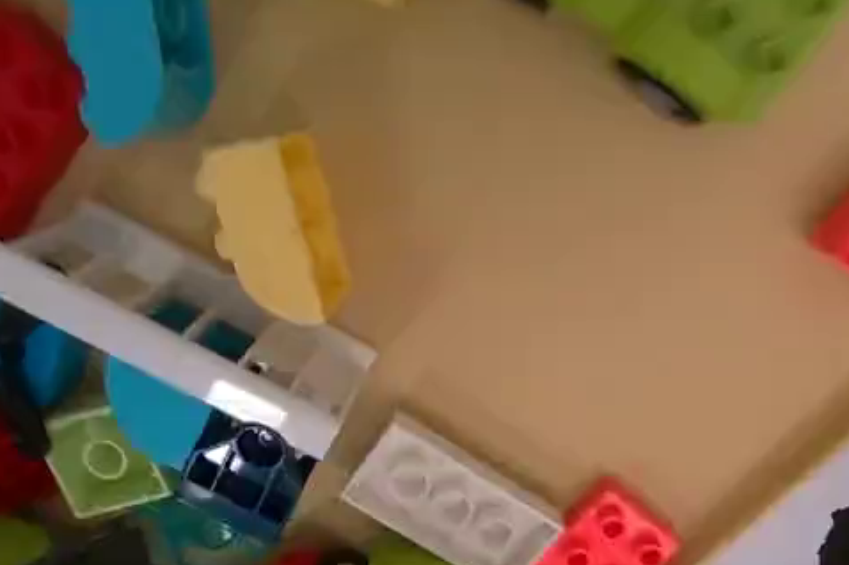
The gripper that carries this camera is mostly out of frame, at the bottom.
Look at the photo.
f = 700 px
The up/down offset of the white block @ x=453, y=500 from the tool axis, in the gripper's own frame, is 3 in down.
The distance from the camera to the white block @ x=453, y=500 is 8 in.
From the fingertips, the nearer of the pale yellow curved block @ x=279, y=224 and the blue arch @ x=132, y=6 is the pale yellow curved block.
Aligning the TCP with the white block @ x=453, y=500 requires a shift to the left.
